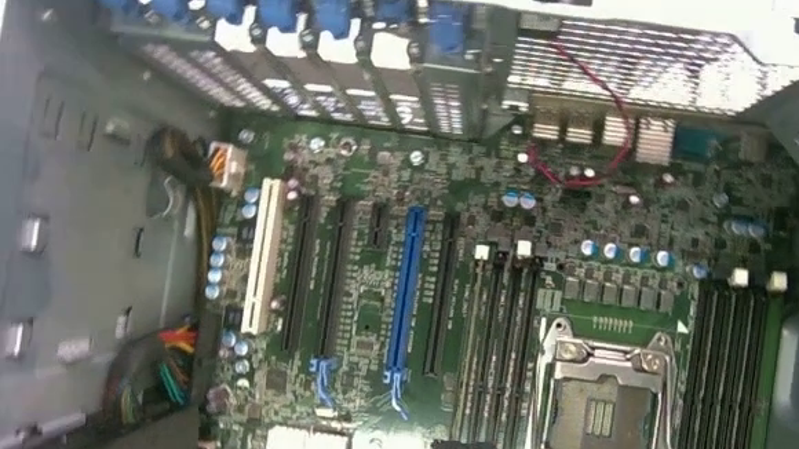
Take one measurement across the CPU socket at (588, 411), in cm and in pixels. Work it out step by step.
Physical size: about 7.5 cm
Edge pixels: (533, 404), (670, 423)
Size in pixels = sqrt((670 - 533)^2 + (423 - 404)^2) = 138 px
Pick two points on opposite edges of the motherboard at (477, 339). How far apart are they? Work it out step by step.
Physical size: about 30.8 cm
Edge pixels: (222, 336), (776, 343)
Size in pixels = sqrt((776 - 222)^2 + (343 - 336)^2) = 554 px
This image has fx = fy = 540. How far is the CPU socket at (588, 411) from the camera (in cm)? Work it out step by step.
Distance = focal length * physical size / size in pixels = 540 * 7.5 / 138 = 29.3 cm
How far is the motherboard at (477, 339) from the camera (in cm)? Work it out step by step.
Distance = focal length * physical size / size in pixels = 540 * 30.8 / 554 = 30.0 cm
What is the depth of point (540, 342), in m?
0.297
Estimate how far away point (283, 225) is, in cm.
31.2
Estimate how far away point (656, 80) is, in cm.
23.5
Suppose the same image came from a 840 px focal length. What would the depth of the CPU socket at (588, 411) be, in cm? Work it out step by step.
Distance = focal length * physical size / size in pixels = 840 * 7.5 / 138 = 45.7 cm
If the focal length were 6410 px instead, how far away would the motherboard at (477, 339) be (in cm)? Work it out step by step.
Distance = focal length * physical size / size in pixels = 6410 * 30.8 / 554 = 356.4 cm
